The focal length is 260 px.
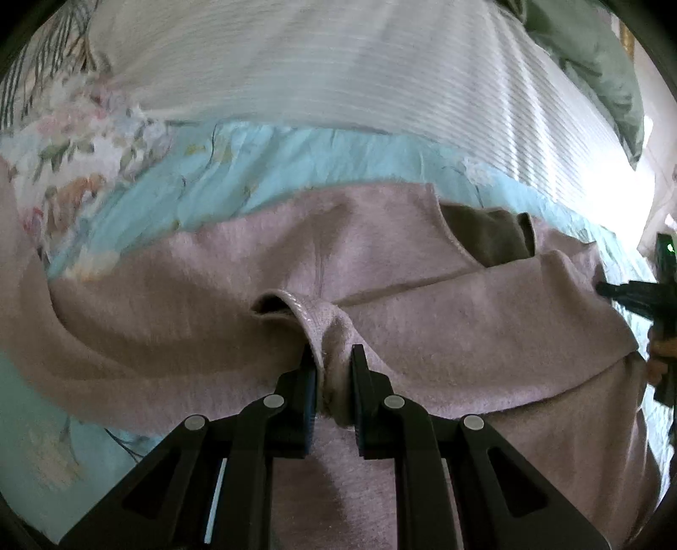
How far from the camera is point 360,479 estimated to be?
0.361 ft

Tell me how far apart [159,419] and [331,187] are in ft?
0.790

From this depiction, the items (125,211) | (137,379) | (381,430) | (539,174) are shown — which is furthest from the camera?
(539,174)

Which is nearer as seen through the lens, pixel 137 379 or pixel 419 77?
pixel 137 379

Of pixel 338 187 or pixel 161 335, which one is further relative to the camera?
pixel 338 187

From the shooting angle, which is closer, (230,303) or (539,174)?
(230,303)

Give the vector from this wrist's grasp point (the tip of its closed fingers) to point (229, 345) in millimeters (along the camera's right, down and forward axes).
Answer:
(-65, 4, 22)

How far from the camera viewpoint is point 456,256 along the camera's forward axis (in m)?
0.214

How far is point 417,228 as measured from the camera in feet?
0.744

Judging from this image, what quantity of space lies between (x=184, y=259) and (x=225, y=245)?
35 millimetres

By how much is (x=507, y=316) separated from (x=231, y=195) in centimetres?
27.0

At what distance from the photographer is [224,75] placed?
0.255 meters

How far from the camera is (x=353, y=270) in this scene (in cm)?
19.2

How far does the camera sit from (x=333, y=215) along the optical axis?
21.6 centimetres

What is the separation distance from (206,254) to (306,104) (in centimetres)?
25.1

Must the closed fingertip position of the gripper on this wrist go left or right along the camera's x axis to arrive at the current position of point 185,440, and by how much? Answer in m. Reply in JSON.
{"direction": "left", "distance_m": 0.042}

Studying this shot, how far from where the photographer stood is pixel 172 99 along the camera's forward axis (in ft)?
0.916

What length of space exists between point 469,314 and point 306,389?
138 millimetres

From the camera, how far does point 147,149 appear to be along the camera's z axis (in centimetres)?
25.5

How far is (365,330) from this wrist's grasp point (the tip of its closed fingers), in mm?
34

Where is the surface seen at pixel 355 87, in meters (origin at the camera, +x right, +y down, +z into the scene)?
(0.028, -0.253, 0.265)

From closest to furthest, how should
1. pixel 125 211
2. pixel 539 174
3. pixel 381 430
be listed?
pixel 381 430 < pixel 125 211 < pixel 539 174

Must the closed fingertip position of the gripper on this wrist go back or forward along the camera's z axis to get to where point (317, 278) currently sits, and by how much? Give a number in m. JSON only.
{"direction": "forward", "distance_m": 0.052}

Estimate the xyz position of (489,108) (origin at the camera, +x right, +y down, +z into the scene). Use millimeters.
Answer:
(211, -239, 247)

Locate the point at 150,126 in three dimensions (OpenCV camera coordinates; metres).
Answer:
(-0.291, -0.251, 0.281)

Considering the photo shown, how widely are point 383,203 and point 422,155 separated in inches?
5.16

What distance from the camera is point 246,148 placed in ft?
0.880
